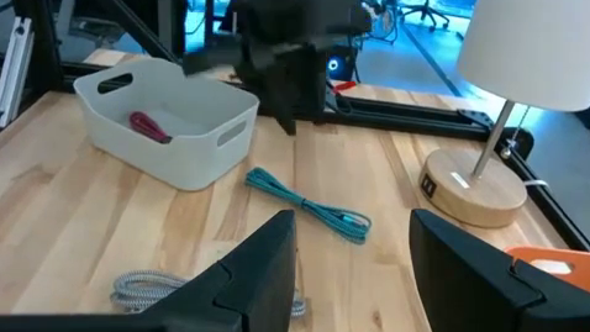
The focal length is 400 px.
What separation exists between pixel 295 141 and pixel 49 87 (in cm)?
37.3

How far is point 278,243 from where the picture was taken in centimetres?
8.4

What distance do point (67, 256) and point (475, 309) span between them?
1.306 feet

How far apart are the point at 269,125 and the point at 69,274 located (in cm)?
35.1

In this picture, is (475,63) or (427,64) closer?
(475,63)

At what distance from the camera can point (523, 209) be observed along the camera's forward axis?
0.539m

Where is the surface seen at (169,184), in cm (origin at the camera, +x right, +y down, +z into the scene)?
(-14.7, 2.2, 48.6)

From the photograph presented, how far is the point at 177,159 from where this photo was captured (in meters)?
0.453

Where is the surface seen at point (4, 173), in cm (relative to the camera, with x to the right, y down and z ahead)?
(-32.0, 0.8, 46.4)

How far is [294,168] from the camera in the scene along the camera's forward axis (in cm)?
55.0

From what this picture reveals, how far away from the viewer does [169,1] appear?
5.159 feet

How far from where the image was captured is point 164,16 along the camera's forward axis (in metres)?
1.609

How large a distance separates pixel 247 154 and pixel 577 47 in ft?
1.317

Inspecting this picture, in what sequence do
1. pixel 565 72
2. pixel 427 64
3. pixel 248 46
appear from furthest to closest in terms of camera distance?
pixel 427 64 > pixel 565 72 > pixel 248 46

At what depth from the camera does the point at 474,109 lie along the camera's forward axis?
0.756m

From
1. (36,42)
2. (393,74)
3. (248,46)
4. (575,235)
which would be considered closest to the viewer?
(248,46)

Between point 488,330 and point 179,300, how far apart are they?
2.11 inches

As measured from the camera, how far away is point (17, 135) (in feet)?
1.726

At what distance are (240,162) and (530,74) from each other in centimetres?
35.9

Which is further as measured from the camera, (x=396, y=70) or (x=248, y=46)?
(x=396, y=70)

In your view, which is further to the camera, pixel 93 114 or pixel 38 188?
pixel 93 114

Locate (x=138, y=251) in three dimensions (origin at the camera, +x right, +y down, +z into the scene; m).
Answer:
(-0.150, 0.082, 0.400)

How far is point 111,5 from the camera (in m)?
0.566
